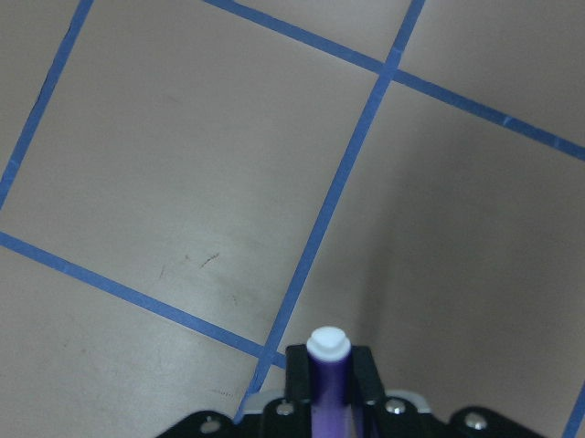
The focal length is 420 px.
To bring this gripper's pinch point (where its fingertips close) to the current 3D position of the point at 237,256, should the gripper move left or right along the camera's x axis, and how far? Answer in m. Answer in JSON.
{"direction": "left", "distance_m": 0.057}

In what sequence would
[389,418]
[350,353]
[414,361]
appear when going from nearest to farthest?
[389,418]
[350,353]
[414,361]

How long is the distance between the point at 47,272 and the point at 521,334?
1.218 ft

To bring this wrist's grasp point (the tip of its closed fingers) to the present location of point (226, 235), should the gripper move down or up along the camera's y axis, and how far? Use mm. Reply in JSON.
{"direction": "up", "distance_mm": 46}

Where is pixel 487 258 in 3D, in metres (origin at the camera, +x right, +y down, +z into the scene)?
(0.149, 0.029, 0.328)

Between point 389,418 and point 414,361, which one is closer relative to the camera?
point 389,418

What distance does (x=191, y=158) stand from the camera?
13.06 inches

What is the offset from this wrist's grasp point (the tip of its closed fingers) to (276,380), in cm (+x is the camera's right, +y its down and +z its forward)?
(-2.7, 6.6, 16.8)

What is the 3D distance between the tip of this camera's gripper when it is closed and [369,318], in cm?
17.5

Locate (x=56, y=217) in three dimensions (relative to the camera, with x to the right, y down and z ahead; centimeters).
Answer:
(-18.7, -0.2, 33.2)

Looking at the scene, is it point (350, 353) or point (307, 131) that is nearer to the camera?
point (350, 353)

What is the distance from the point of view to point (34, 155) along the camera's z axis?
13.11 inches

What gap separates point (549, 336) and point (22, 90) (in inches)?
17.92

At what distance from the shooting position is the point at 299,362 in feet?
0.460

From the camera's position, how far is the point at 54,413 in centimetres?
32.9

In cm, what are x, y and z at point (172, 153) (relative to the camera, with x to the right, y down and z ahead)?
(-9.6, -5.3, 33.2)

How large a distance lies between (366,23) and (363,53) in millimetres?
24

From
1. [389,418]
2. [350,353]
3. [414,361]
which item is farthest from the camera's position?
[414,361]

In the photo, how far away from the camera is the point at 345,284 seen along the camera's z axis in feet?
1.079

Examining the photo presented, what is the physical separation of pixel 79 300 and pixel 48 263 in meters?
0.038

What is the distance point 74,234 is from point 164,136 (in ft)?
0.344

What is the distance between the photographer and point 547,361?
1.071 feet

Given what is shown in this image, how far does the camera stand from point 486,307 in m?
0.328

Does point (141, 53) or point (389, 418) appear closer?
point (389, 418)

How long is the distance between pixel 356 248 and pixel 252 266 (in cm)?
8.2

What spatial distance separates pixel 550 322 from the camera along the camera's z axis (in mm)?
327

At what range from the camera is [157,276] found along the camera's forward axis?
330mm
